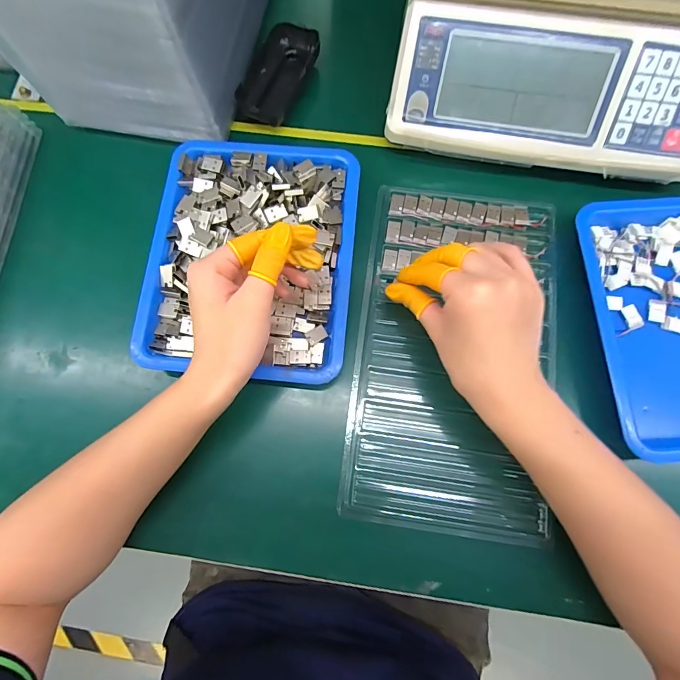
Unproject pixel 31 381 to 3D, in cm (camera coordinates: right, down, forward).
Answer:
(-26.7, 3.6, 31.9)

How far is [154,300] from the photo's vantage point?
12.51 inches

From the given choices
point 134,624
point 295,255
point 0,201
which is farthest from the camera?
point 134,624

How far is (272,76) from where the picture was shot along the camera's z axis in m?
0.39

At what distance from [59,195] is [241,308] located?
0.976 ft

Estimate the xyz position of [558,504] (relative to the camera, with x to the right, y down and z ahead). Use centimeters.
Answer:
(14.6, 11.0, 25.6)

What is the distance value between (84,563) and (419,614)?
0.35 meters

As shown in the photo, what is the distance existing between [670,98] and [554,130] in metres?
0.09

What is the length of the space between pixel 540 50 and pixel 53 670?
4.649ft

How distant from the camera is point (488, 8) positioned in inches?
12.47

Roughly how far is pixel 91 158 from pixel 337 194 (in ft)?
0.89

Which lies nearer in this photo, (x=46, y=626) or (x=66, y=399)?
(x=46, y=626)

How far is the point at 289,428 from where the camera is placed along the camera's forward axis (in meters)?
0.32

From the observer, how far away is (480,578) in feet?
0.94

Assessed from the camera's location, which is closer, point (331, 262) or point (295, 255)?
point (295, 255)

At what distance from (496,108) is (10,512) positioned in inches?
19.15

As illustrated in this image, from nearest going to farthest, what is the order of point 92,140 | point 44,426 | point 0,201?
1. point 44,426
2. point 0,201
3. point 92,140

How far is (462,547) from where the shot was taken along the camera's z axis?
0.972ft

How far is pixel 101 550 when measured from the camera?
26.2cm

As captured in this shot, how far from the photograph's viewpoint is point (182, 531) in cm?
28.8

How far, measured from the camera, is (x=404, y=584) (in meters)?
0.29

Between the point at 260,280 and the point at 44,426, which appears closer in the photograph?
the point at 260,280

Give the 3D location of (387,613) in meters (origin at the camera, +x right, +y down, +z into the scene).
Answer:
(0.053, 0.307, 0.422)
